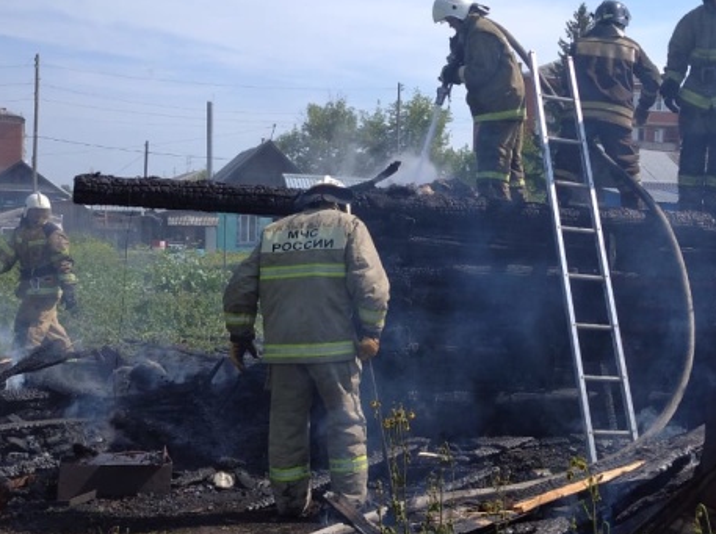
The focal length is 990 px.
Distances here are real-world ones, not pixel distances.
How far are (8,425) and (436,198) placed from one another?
3956 mm

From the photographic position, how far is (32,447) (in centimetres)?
807

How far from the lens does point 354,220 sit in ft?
20.5

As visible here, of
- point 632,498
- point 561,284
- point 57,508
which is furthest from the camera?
point 561,284

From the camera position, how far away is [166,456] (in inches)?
282

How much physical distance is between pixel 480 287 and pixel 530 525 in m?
3.46

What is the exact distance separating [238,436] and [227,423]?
21 centimetres

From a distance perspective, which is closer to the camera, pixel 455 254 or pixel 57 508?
pixel 57 508

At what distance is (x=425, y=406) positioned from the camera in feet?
26.9

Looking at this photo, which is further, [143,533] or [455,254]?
[455,254]

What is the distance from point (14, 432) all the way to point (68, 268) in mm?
3945

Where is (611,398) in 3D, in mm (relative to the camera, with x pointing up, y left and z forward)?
(-1041, -2006, 7670)

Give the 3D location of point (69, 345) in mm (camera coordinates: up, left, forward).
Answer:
(-850, 3098, 10996)

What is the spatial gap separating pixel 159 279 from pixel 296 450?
1452 cm

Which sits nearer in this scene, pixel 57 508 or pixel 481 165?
pixel 57 508

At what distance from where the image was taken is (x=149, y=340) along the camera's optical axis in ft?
42.7

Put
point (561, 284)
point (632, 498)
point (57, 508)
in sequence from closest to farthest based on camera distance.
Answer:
1. point (632, 498)
2. point (57, 508)
3. point (561, 284)

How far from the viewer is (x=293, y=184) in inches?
1587

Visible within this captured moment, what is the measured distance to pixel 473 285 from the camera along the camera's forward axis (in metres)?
8.34

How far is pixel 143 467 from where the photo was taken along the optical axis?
6.96 meters

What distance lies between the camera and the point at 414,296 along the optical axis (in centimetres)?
819

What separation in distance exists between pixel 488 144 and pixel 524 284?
141 centimetres

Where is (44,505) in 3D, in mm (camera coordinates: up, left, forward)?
(-1590, 2078, 6777)
